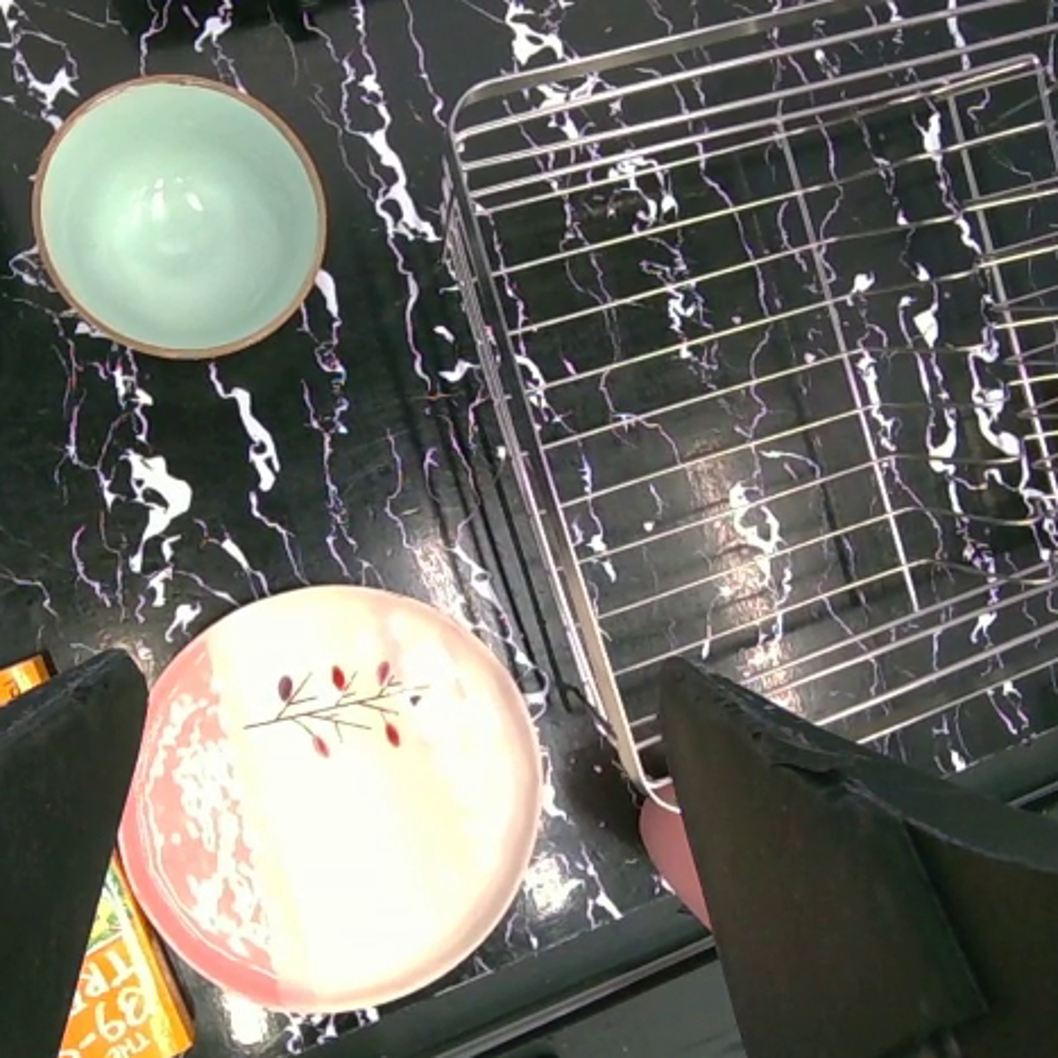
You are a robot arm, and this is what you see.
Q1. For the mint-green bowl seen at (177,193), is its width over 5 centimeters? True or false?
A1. true

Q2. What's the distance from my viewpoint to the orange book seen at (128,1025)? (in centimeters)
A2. I'd say 40.4 centimeters.

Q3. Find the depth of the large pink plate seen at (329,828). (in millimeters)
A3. About 438 millimeters from the camera.

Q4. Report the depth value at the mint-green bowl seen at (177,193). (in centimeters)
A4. I'd say 39.7 centimeters.

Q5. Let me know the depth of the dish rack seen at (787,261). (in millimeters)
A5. Maybe 493 millimeters.

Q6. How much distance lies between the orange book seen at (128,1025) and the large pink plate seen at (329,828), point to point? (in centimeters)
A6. Looks like 12.6 centimeters.

